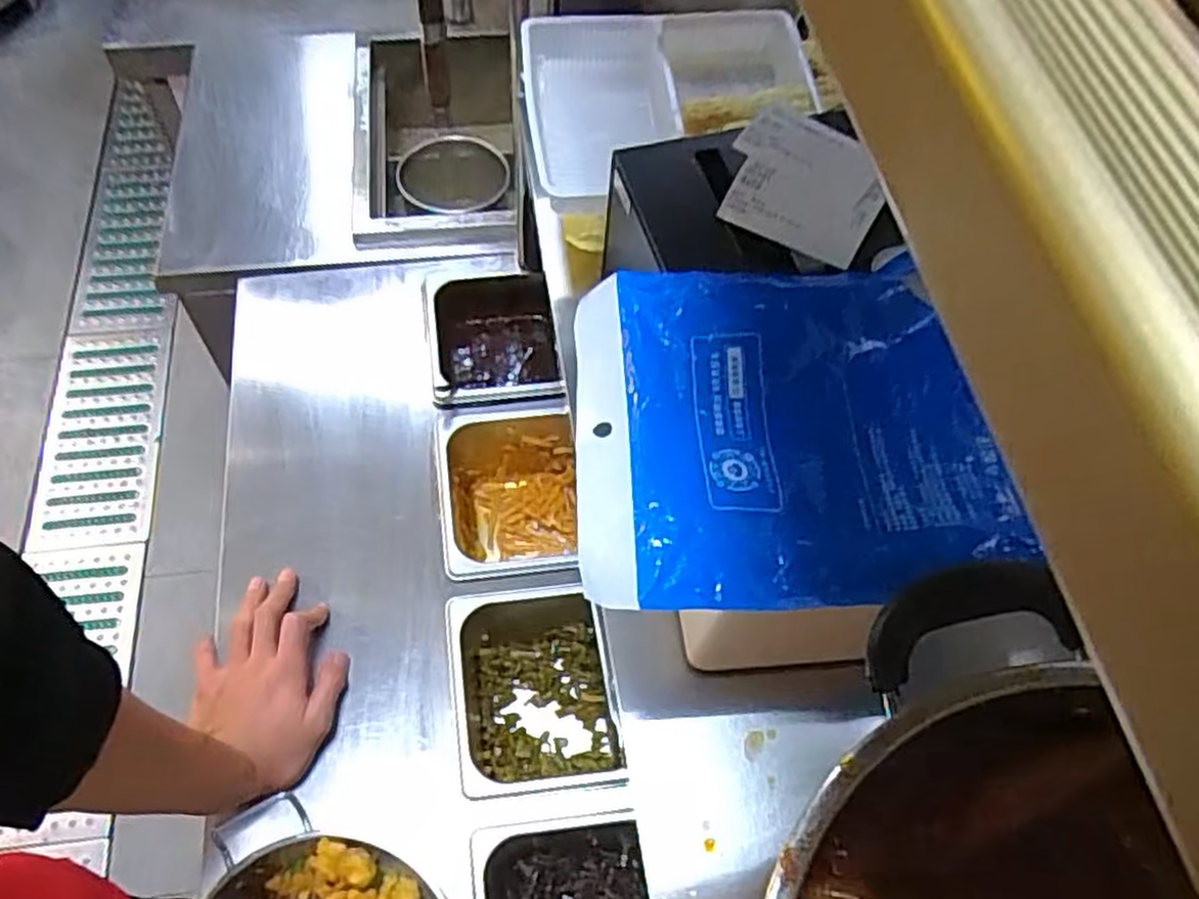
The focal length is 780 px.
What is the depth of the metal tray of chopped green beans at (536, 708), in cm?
67.6
